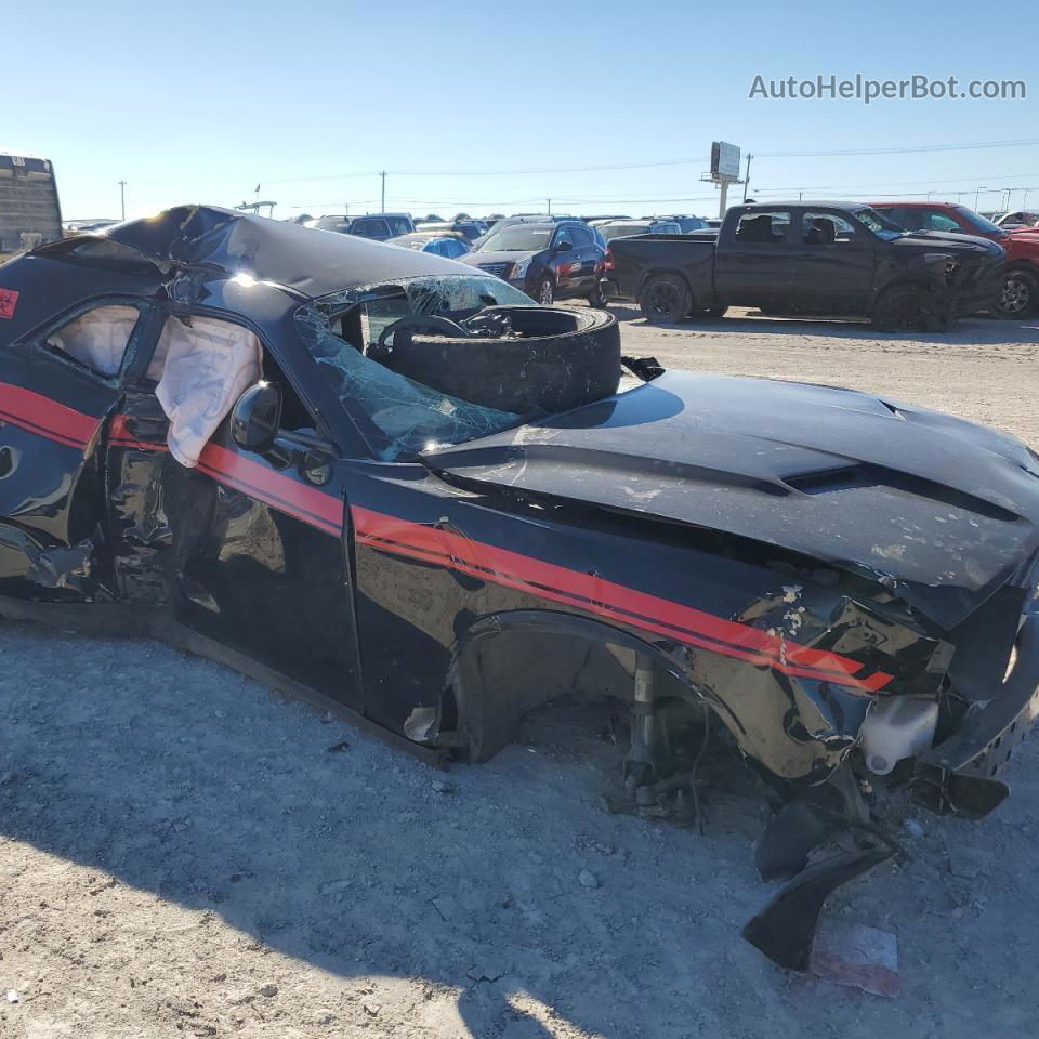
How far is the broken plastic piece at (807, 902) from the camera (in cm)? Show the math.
Endpoints: (875, 847), (784, 969)
Real size: about 34.3 cm
Apparent size = sqrt((875 - 784)^2 + (969 - 847)^2) = 152 px
Focal length: about 1030 px
Distance from the camera = focal length * real size / apparent size = 1030 * 34.3 / 152 = 232.4 cm
